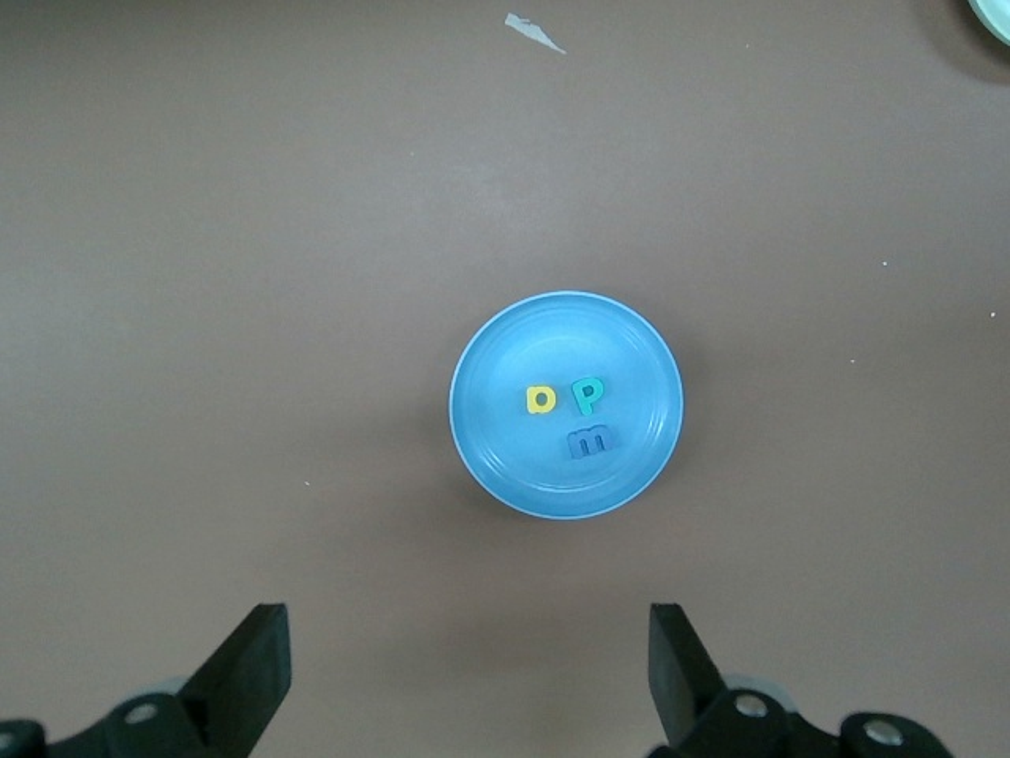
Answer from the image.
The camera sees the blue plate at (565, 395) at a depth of 53.3 centimeters.
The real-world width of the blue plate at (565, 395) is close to 19.6 centimeters.
